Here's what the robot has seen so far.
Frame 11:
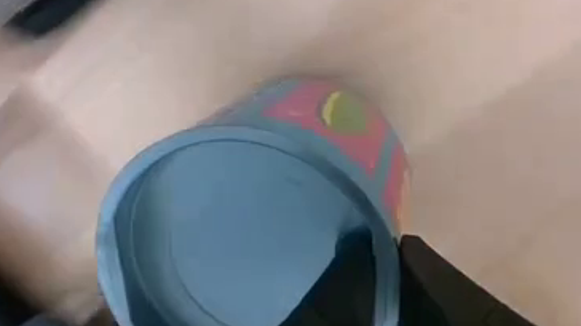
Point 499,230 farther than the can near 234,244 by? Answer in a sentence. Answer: That's about 6 centimetres.
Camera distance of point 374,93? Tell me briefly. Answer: Maybe 16 centimetres.
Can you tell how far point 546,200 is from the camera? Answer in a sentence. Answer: Point 546,200 sits about 17 centimetres away.
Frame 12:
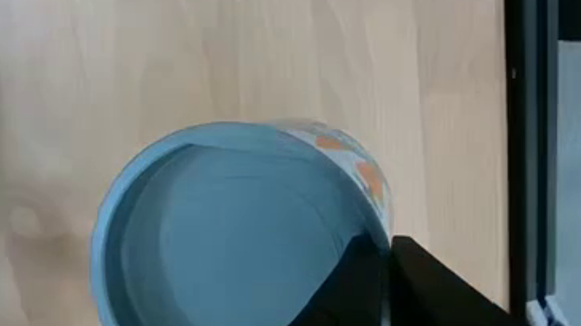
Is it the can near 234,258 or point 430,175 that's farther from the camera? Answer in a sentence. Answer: Point 430,175, it's more distant.
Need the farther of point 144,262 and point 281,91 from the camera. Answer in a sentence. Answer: Point 281,91 is farther.
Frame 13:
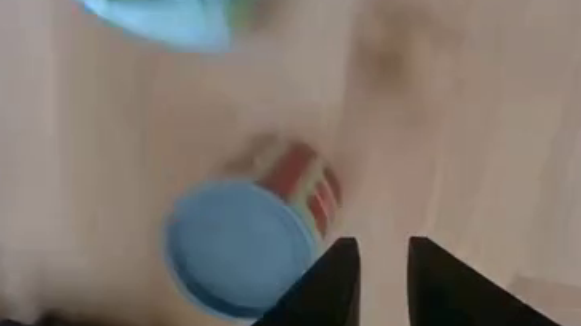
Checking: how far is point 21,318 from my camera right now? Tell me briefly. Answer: 32 centimetres, roughly.
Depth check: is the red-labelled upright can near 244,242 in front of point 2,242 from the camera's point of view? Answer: Yep
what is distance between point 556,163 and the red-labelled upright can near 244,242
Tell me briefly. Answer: 14 centimetres or so.
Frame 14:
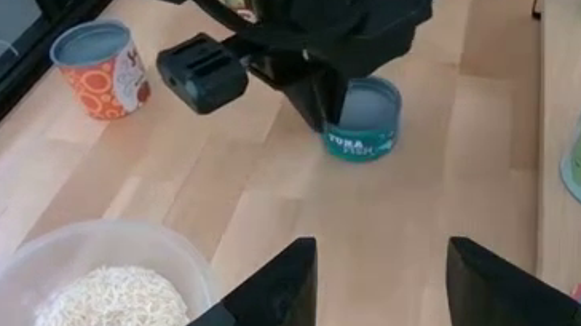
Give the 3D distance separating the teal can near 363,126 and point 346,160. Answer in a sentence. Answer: It comes to 3 centimetres.
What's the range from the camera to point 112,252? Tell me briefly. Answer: 33 centimetres or so.
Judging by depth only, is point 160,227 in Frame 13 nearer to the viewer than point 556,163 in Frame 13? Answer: Nope
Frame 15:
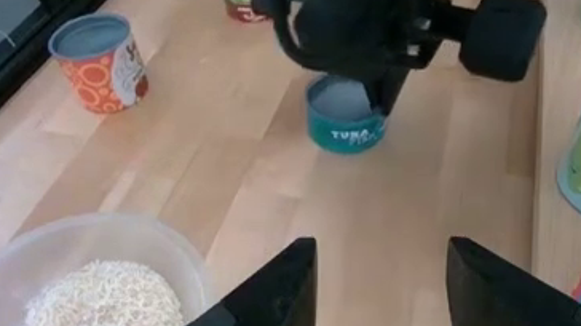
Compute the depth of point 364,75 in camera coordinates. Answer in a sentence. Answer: It's 28 centimetres away.
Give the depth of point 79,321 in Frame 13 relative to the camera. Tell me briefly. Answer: 31 centimetres.
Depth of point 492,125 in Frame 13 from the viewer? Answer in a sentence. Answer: Its depth is about 22 centimetres.
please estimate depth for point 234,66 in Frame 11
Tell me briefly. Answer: 16 centimetres or so.
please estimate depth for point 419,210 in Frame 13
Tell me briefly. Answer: About 24 centimetres from the camera.
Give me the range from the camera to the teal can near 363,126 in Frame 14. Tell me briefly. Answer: Depth: 38 centimetres.
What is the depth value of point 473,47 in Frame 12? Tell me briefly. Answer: Somewhere near 25 centimetres.
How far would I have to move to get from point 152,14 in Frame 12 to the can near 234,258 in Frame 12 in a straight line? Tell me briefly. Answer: Close to 13 centimetres.
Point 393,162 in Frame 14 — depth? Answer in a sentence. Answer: The camera is 39 centimetres from point 393,162 in Frame 14.
